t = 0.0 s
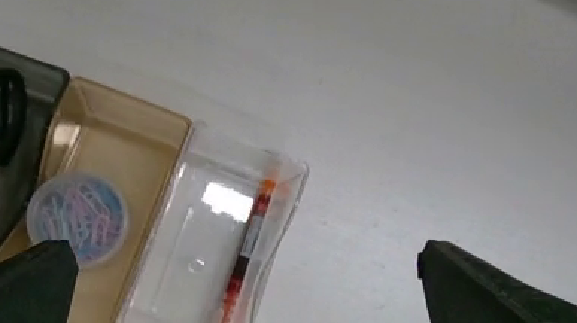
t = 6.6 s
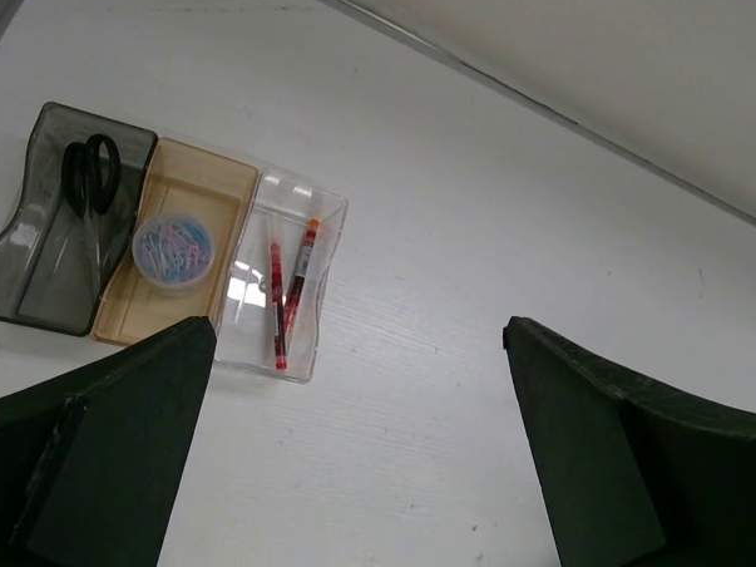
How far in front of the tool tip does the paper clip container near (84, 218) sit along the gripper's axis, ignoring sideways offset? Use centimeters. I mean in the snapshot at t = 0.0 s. 12.9 cm.
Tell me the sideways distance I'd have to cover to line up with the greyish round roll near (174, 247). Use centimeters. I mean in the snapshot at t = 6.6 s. 15.0 cm left.
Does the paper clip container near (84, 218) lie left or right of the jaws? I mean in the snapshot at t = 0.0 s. Left.
